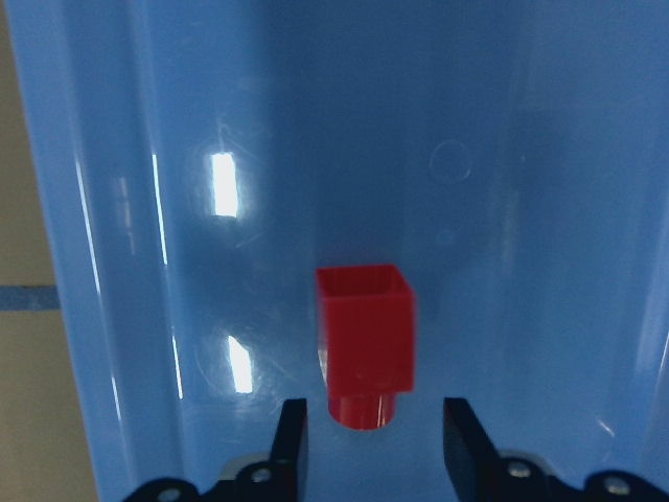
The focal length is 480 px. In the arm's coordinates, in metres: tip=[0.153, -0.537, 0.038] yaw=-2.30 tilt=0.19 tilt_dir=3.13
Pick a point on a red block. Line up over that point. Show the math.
Red block: at (363, 345)
Going straight down, the gripper lands at: (355, 368)
Error right in the image: about -0.003 m
Error up in the image: about 0.027 m
Image right, in the arm's axes = (cos(yaw), sin(yaw)) = (cos(-2.30), sin(-2.30)) = (-0.666, -0.746)
Image up, in the arm's axes = (-sin(yaw), cos(yaw)) = (0.746, -0.666)
Move = error right * image right + error up * image up = -0.003 * (-0.666, -0.746) + 0.027 * (0.746, -0.666) = (0.022, -0.016) m
Goal = tip + move = (0.153, -0.537) + (0.022, -0.016) = (0.175, -0.553) m
Distance to move = sqrt(0.022^2 + (-0.016)^2) = 0.027 m
Lined up already (within 0.02 m)? 0.027 >= 0.02, so no
